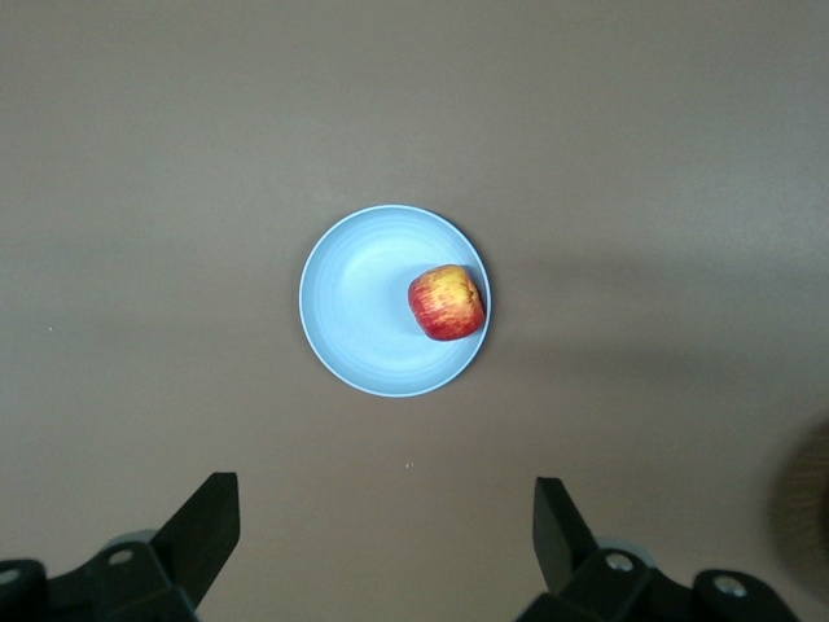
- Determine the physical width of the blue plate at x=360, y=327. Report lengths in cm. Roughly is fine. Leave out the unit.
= 20
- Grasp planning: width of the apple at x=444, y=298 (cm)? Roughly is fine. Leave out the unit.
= 6
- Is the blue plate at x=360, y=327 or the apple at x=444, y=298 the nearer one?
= apple
